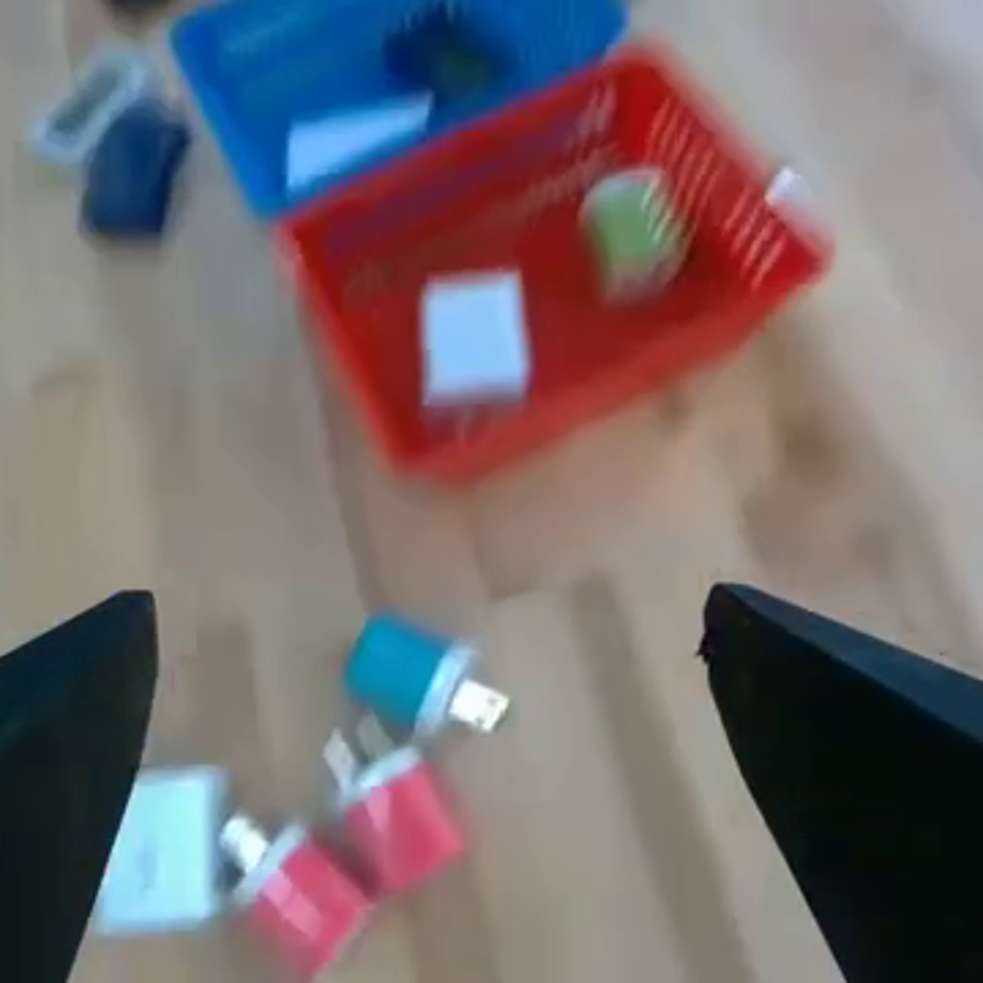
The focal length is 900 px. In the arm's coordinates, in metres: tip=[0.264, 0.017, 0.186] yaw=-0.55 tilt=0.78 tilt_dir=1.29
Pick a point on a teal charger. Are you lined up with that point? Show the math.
Teal charger: at (410, 664)
Going straight down, the gripper lands at: (554, 775)
Error right in the image ≈ -0.041 m
Error up in the image ≈ 0.032 m
Image right, in the arm's axes = (cos(yaw), sin(yaw)) = (cos(-0.55), sin(-0.55)) = (0.853, -0.523)
Image up, in the arm's axes = (-sin(yaw), cos(yaw)) = (0.523, 0.853)
Move = error right × image right + error up × image up = -0.041 × (0.853, -0.523) + 0.032 × (0.523, 0.853) = (-0.018, 0.049) m
New position = tip + move = (0.264, 0.017) + (-0.018, 0.049) = (0.246, 0.066) m
Distance to move = √((-0.018)² + 0.049²) = 0.052 m
Lined up (within 0.02 m)? 0.052 ≥ 0.02, so no
